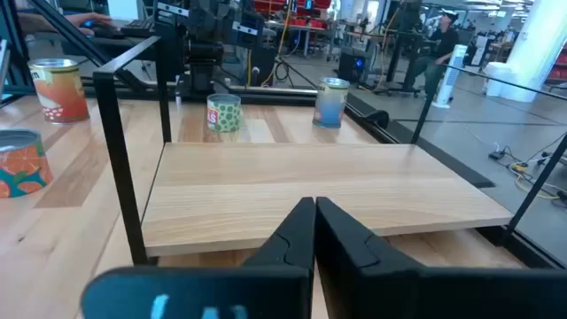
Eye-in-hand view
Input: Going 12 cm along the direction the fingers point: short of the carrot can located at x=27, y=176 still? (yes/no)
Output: Yes
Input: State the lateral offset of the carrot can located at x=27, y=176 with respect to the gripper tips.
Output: Left: 31.1 cm
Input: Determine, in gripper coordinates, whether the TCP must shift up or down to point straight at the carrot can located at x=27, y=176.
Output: Down
